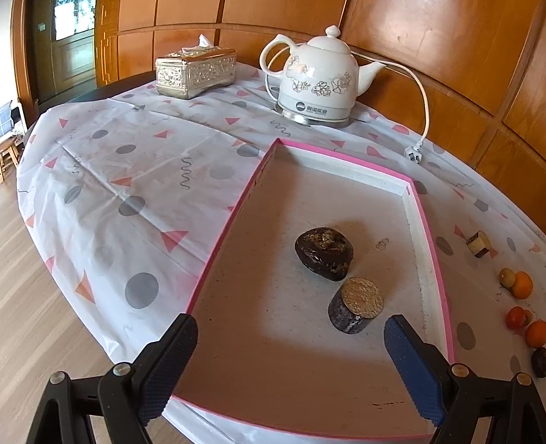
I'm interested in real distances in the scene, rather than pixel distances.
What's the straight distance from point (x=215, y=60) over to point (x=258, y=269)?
495 millimeters.
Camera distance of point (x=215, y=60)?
471 millimeters.
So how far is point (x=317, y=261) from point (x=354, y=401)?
107 millimeters.
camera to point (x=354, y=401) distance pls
131 millimeters.
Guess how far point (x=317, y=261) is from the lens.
188 millimeters.
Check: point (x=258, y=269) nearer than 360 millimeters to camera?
Yes.
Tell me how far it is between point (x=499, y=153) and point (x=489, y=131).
52 millimeters.
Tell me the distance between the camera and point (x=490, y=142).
365 millimeters.
